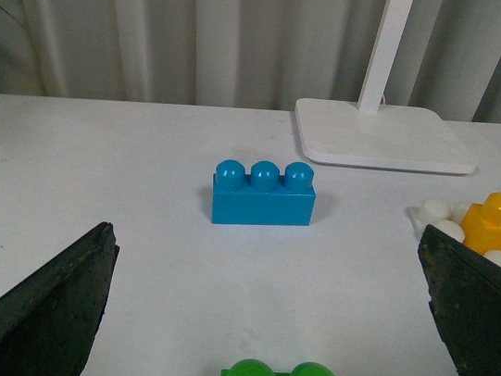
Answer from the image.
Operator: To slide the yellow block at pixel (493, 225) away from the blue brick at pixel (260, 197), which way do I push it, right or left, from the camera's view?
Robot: right
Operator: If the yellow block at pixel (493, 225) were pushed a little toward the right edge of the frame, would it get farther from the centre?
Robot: yes
